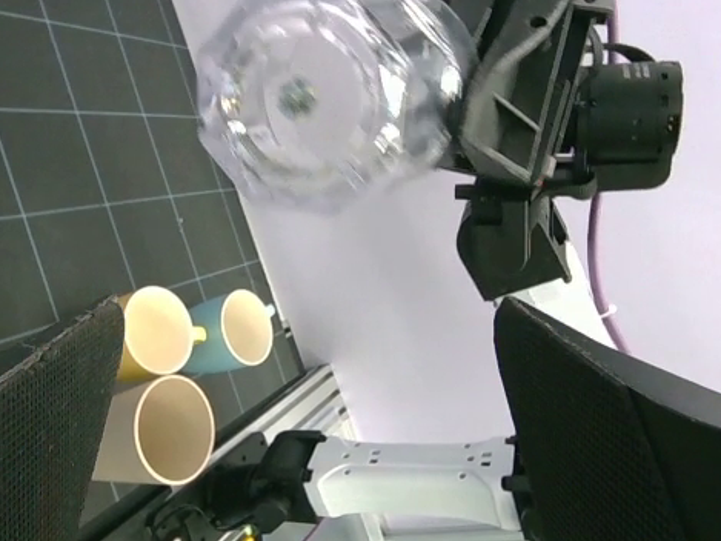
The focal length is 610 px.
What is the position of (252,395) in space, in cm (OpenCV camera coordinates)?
(-14.1, 16.3, 78.8)

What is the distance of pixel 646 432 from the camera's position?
87 mm

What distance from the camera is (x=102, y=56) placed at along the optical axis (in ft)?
2.295

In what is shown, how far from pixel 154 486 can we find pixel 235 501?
0.280 feet

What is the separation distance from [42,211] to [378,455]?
0.404 m

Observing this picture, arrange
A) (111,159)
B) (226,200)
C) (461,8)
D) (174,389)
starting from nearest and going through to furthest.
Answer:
(461,8) < (174,389) < (111,159) < (226,200)

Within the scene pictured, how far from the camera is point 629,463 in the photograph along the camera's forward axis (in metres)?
0.092

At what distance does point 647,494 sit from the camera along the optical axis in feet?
0.287

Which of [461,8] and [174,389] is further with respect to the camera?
[174,389]

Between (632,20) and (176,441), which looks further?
(632,20)

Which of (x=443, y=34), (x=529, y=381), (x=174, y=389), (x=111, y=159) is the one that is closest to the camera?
(x=529, y=381)

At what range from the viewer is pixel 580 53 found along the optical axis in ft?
0.919

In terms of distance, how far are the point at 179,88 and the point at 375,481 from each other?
57.9 centimetres

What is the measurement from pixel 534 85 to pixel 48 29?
0.592 m

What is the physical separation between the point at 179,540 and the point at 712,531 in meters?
0.628

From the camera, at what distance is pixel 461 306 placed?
32.92 inches

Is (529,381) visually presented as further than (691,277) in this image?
No

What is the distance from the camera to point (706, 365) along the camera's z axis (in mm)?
743

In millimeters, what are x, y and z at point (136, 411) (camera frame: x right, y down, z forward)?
(-175, 109, 463)

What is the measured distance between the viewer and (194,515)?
2.078 ft

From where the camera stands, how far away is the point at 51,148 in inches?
23.66

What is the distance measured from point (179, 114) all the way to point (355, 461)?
1.683 ft

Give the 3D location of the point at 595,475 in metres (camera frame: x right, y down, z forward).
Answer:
(0.038, 0.034, 0.103)
